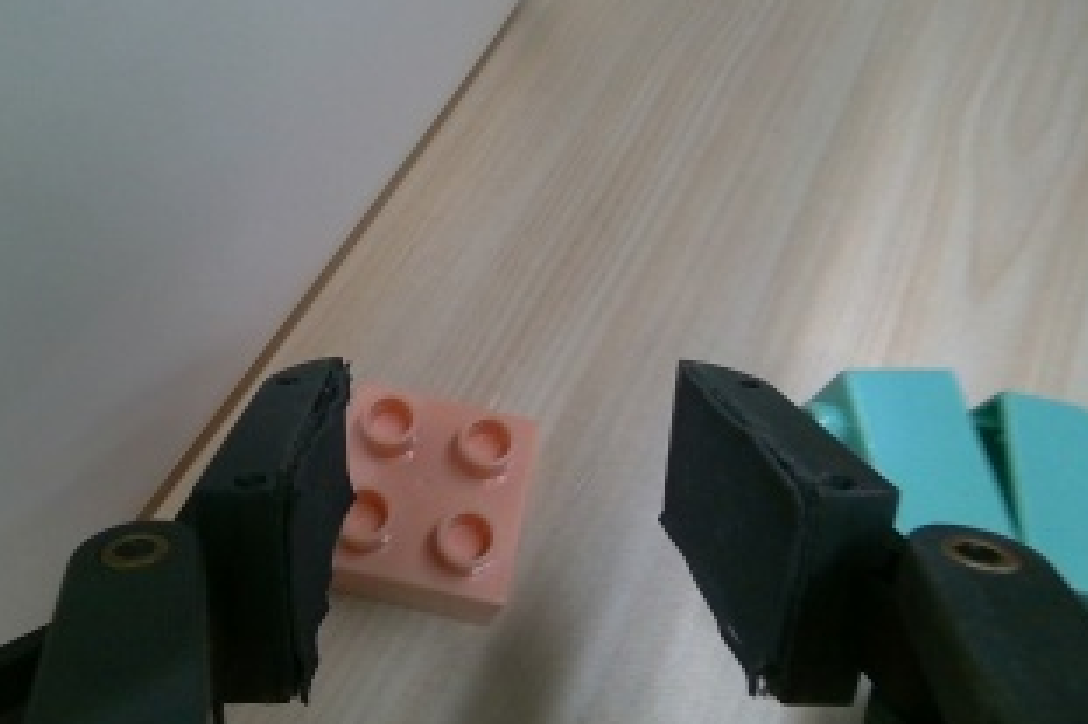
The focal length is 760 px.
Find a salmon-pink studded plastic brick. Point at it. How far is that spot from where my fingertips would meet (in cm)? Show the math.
Where the fingertips would meet: pixel (511, 435), depth ≈ 11.4 cm
Salmon-pink studded plastic brick: pixel (439, 452), depth ≈ 12.4 cm
Ahead = object depth - fingertip depth = 12.4 - 11.4 = 1.0 cm
Right of the fingertips ≈ -1.1 cm
Down from the fingertips ≈ 0.4 cm
Total distance = √(ahead² + right² + down²) = √(1.0² + (-1.1)² + 0.4²) = 1.5 cm
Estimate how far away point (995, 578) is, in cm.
6.3
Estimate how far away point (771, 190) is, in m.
0.180
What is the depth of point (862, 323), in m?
0.164
